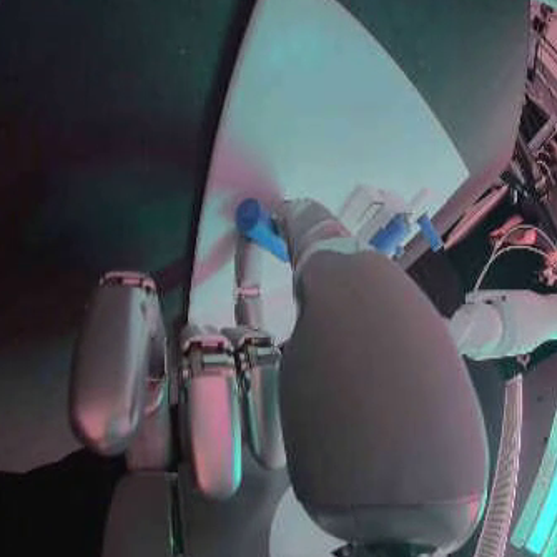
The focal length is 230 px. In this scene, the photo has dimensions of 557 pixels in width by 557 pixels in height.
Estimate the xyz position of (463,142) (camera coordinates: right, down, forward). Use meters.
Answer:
(0.195, -0.124, 0.176)

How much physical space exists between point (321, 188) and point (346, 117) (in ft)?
0.14

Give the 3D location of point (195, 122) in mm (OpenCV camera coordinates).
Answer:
(-30, -45, 71)

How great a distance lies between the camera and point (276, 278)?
0.20 meters

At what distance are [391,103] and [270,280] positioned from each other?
138 mm

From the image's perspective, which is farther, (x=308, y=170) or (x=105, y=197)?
(x=308, y=170)

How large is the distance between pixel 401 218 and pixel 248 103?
15.2cm

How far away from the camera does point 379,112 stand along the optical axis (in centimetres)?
10.5

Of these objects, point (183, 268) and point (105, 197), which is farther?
point (183, 268)

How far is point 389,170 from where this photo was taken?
15.3cm

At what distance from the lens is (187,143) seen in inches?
2.96

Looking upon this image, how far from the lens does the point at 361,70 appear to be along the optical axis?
81mm

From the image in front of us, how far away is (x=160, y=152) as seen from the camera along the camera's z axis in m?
0.07

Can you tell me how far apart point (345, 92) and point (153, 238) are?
0.10 m

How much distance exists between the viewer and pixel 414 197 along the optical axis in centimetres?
21.5

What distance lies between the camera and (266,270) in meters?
0.17

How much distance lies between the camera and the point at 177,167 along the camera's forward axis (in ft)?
0.26

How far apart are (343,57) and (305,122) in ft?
0.09

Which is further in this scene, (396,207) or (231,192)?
(396,207)

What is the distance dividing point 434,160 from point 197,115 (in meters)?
0.21

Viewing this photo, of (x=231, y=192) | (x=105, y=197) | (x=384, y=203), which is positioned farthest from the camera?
(x=384, y=203)

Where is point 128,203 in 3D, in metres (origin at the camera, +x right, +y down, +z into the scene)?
(-0.060, -0.025, 0.077)

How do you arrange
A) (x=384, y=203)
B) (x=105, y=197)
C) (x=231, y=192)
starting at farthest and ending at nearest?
(x=384, y=203) > (x=231, y=192) > (x=105, y=197)
